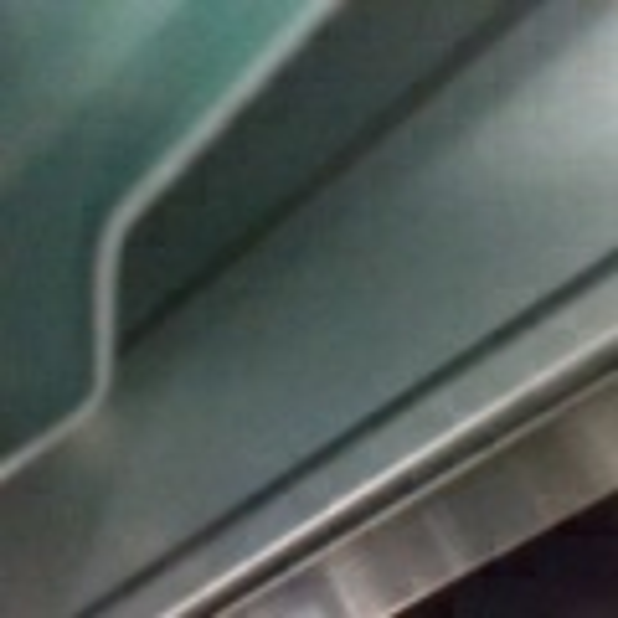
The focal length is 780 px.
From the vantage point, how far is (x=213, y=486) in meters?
0.116

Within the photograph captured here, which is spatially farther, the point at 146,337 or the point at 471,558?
the point at 146,337

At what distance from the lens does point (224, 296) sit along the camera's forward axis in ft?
0.402

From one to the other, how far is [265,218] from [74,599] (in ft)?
0.222

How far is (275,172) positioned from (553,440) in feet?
0.194

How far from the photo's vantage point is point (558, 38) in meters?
0.102

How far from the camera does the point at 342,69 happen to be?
0.119m

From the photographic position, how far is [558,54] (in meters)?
0.101

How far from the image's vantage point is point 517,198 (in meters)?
0.100

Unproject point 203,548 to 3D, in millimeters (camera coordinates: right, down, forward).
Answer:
(-19, 31, 114)

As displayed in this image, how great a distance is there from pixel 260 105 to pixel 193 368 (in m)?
0.043

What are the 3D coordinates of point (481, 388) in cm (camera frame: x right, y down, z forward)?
(1.8, 0.7, 9.6)

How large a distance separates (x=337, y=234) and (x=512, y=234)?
0.086 ft

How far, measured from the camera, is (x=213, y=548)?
11.3cm

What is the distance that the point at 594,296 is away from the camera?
0.299 feet

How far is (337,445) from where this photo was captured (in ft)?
0.348

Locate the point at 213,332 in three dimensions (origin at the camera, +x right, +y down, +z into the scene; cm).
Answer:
(-1.9, 0.0, 12.2)

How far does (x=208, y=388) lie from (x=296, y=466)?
0.021m

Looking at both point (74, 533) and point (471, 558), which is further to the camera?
point (74, 533)
